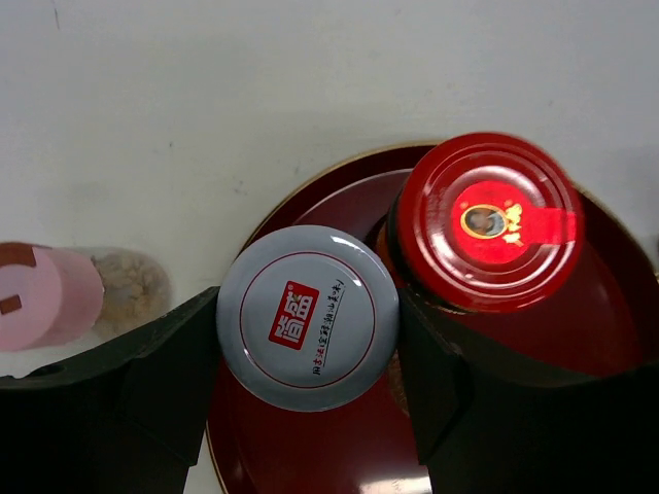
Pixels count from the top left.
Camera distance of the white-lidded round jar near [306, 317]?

5.1 in

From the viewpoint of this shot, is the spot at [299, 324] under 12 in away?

yes

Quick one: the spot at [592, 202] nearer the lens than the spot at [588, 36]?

yes

